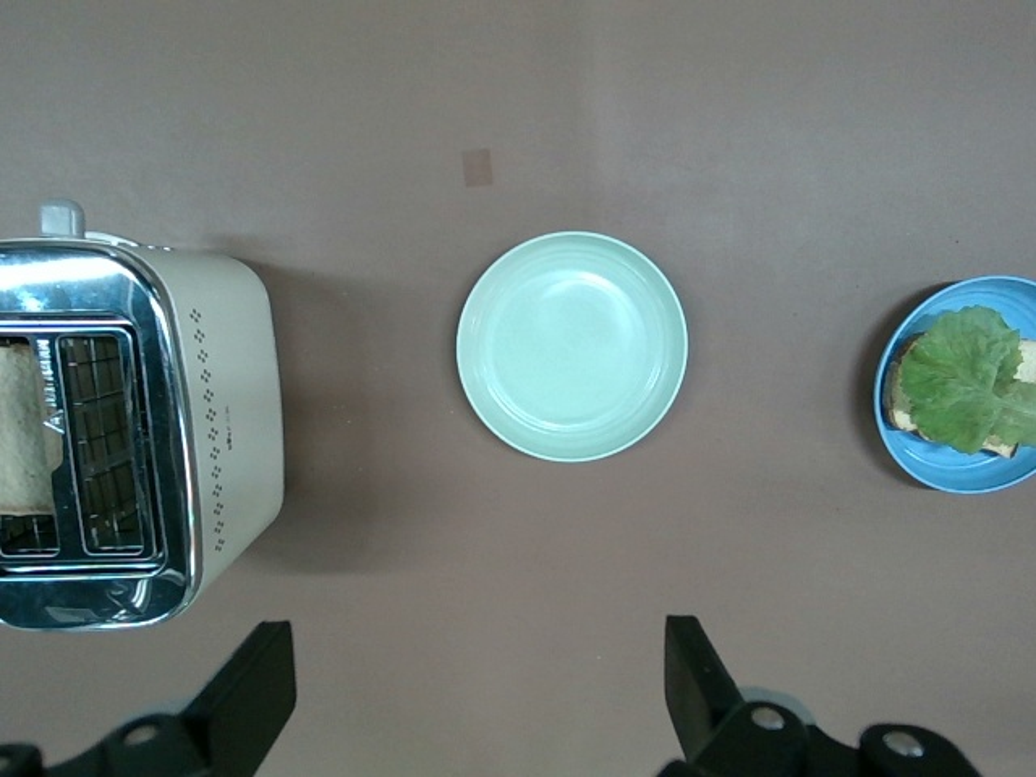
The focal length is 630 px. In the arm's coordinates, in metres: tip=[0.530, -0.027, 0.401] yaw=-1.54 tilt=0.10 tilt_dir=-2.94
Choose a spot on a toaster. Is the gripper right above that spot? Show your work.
Toaster: pixel (141, 436)
Going straight down, the gripper lands at: (504, 382)
Offset right in the picture ≈ -0.221 m
Offset up in the picture ≈ -0.001 m
Picture right, in the arm's axes = (cos(yaw), sin(yaw)) = (cos(-1.54), sin(-1.54)) = (0.031, -1.000)
Picture up, in the arm's axes = (-sin(yaw), cos(yaw)) = (1.000, 0.031)
Move = offset right × picture right + offset up × picture up = -0.221 × (0.031, -1.000) + (-0.001) × (1.000, 0.031) = (-0.008, 0.221) m
New position = tip + move = (0.530, -0.027) + (-0.008, 0.221) = (0.522, 0.194) m
Distance to move = √((-0.008)² + 0.221²) = 0.221 m
Lined up (within 0.02 m)? 0.221 ≥ 0.02, so no
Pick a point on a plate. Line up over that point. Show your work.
Plate: pixel (573, 327)
Going straight down, the gripper lands at: (504, 382)
Offset right in the picture ≈ 0.062 m
Offset up in the picture ≈ 0.046 m
Picture right, in the arm's axes = (cos(yaw), sin(yaw)) = (cos(-1.54), sin(-1.54)) = (0.031, -1.000)
Picture up, in the arm's axes = (-sin(yaw), cos(yaw)) = (1.000, 0.031)
Move = offset right × picture right + offset up × picture up = 0.062 × (0.031, -1.000) + 0.046 × (1.000, 0.031) = (0.048, -0.061) m
New position = tip + move = (0.530, -0.027) + (0.048, -0.061) = (0.578, -0.088) m
Distance to move = √(0.048² + (-0.061)²) = 0.078 m
Lined up before moving (within 0.02 m)? 0.078 ≥ 0.02, so no
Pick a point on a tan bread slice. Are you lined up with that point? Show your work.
Tan bread slice: pixel (26, 492)
Going straight down, the gripper lands at: (504, 382)
Offset right in the picture ≈ -0.293 m
Offset up in the picture ≈ -0.035 m
Picture right, in the arm's axes = (cos(yaw), sin(yaw)) = (cos(-1.54), sin(-1.54)) = (0.031, -1.000)
Picture up, in the arm's axes = (-sin(yaw), cos(yaw)) = (1.000, 0.031)
Move = offset right × picture right + offset up × picture up = -0.293 × (0.031, -1.000) + (-0.035) × (1.000, 0.031) = (-0.044, 0.292) m
New position = tip + move = (0.530, -0.027) + (-0.044, 0.292) = (0.486, 0.265) m
Distance to move = √((-0.044)² + 0.292²) = 0.295 m
Lined up (within 0.02 m)? 0.295 ≥ 0.02, so no
